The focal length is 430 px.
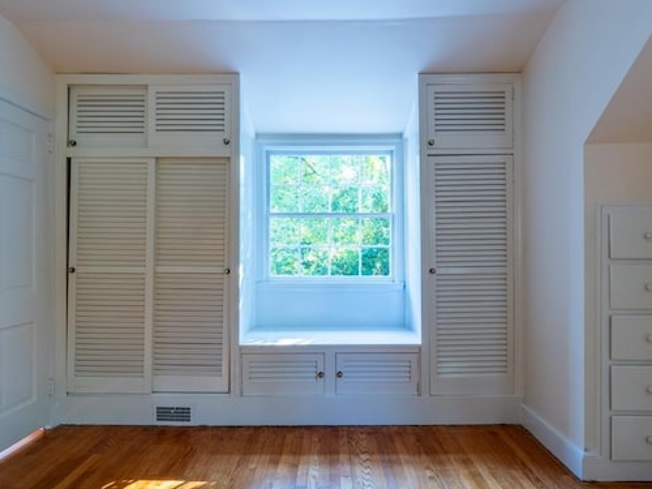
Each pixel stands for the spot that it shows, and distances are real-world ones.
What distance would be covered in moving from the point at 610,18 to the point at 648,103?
0.40 meters

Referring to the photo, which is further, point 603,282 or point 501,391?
point 501,391

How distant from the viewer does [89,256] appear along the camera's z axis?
8.90 ft

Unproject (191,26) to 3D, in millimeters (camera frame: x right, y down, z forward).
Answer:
(-748, -1211, 2401)

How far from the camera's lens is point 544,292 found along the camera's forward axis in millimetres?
2392

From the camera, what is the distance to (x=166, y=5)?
2.27 metres

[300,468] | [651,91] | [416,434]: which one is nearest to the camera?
[651,91]

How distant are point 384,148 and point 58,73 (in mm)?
2266

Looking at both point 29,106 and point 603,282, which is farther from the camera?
point 29,106

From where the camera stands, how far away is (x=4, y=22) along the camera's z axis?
2326 millimetres

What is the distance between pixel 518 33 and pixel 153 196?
7.75ft

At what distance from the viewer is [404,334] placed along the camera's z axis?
296 centimetres

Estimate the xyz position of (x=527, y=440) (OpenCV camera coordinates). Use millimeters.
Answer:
(1151, 1116, 2414)

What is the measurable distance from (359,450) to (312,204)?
1867mm

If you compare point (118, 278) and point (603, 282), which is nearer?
point (603, 282)

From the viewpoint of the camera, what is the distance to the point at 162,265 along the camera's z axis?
2712mm

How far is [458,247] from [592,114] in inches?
40.6

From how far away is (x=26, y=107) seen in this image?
2.46m

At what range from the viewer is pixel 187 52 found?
2.56 meters

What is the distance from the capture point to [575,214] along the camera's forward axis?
2066 mm

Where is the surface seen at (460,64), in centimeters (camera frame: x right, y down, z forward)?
(83, -111, 261)

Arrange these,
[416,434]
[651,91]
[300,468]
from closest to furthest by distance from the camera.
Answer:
1. [651,91]
2. [300,468]
3. [416,434]

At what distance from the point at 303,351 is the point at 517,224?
155 centimetres
